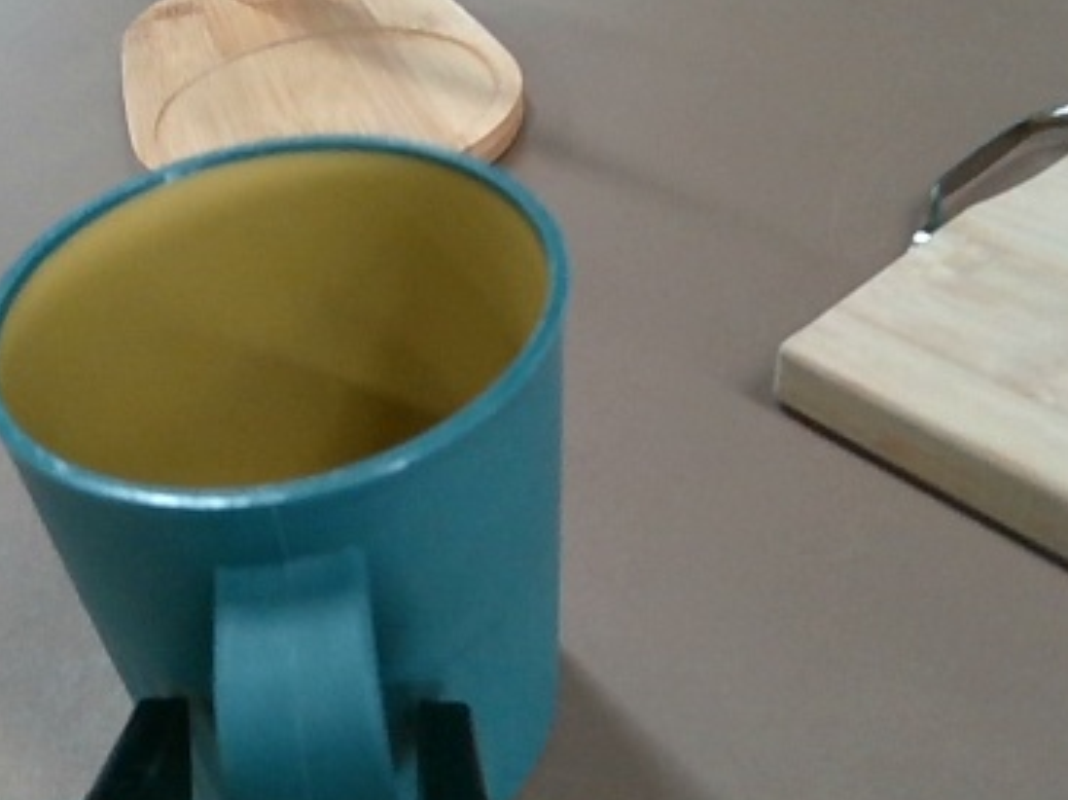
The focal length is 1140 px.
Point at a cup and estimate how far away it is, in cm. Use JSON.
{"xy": [264, 375], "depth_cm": 20.4}
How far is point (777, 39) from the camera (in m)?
0.414
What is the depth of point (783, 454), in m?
0.254
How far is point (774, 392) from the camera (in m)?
0.263
